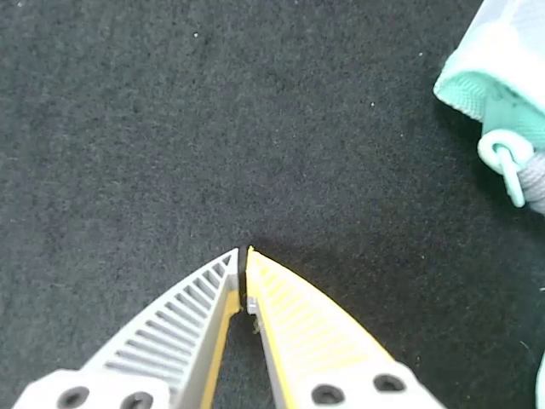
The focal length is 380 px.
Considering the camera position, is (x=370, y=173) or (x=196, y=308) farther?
(x=370, y=173)

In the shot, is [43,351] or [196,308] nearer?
[196,308]

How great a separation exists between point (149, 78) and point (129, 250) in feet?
0.25

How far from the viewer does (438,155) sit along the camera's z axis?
0.555ft

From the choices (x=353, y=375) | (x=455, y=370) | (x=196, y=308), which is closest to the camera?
(x=353, y=375)

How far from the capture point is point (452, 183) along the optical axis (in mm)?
168

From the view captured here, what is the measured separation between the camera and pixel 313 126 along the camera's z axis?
0.17 m

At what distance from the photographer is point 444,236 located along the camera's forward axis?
166mm

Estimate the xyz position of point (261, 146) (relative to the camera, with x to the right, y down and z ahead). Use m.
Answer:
(-0.005, -0.025, 0.170)

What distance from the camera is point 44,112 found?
0.17m

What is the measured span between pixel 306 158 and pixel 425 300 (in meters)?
0.08

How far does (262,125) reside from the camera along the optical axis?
171 millimetres

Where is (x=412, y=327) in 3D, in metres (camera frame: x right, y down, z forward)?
(0.059, 0.052, 0.162)

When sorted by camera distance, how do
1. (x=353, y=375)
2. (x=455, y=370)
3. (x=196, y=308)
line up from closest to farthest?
(x=353, y=375), (x=196, y=308), (x=455, y=370)

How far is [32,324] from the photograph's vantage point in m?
0.16

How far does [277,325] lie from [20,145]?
0.14 m

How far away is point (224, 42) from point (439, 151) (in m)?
0.11

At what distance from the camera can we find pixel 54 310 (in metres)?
0.16

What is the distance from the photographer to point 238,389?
0.17 metres

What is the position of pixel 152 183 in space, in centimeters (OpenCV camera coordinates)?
(-5.3, -0.9, 16.9)

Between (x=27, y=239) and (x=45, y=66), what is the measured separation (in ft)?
0.26

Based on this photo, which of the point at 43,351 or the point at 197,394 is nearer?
the point at 197,394

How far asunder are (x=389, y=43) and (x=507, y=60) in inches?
1.94
